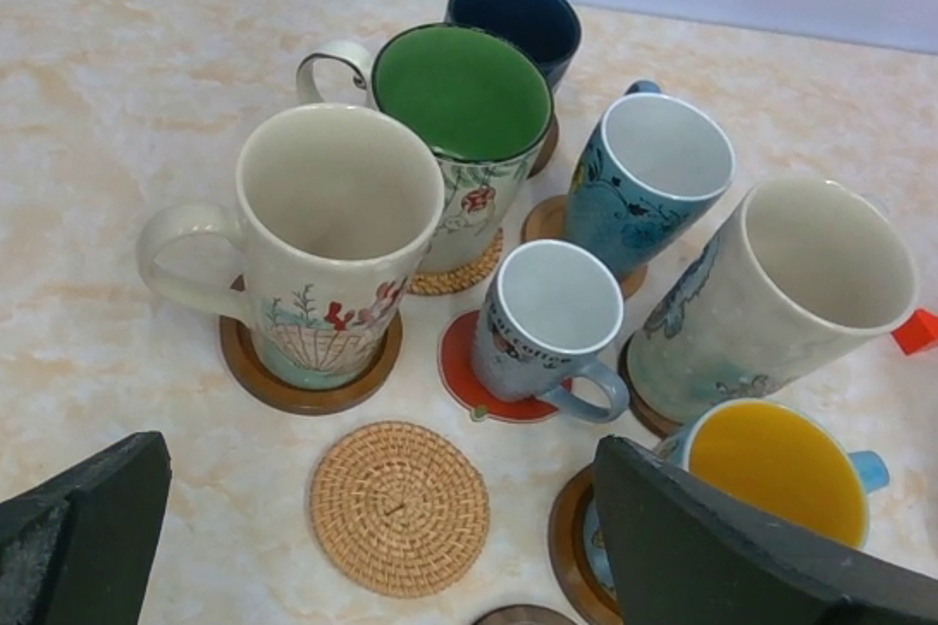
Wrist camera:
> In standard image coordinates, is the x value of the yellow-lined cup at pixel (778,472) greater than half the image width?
Yes
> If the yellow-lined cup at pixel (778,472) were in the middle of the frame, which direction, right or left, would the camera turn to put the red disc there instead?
Left
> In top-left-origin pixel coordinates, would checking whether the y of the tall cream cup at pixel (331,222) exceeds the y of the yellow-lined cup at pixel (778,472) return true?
No
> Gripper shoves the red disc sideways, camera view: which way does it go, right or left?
Right
